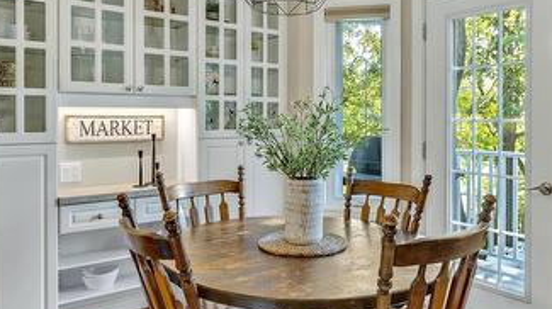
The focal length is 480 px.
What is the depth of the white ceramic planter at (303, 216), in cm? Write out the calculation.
Edge pixels: (304, 179), (303, 245)
True span ≈ 26.6 cm
Apparent span = √((304 - 303)² + (245 - 179)²) = 66 px
Distance = focal length · true span / apparent span = 480 · 26.6 / 66 = 193.5 cm
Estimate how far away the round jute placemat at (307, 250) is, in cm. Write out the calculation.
Edge pixels: (257, 244), (346, 246)
True span ≈ 35.7 cm
Apparent span = √((346 - 257)² + (246 - 244)²) = 89 px
Distance = focal length · true span / apparent span = 480 · 35.7 / 89 = 192.5 cm
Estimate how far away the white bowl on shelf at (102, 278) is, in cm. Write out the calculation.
Edge pixels: (81, 278), (118, 278)
True span ≈ 22.6 cm
Apparent span = 118 - 81 = 37 px
Distance = focal length · true span / apparent span = 480 · 22.6 / 37 = 293.2 cm
